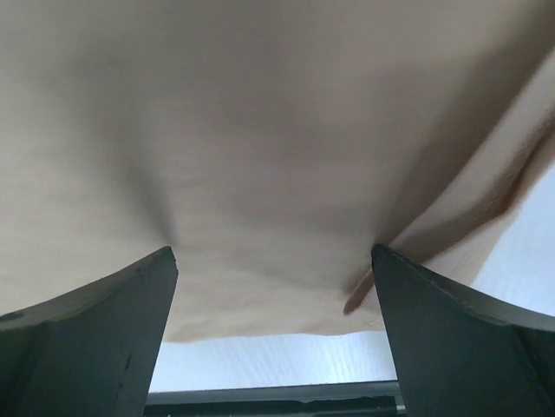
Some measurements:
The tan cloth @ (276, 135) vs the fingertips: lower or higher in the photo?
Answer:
higher
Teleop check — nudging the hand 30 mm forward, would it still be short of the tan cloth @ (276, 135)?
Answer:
no
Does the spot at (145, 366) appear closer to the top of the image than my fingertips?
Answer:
no
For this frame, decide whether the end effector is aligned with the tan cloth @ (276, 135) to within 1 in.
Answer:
no
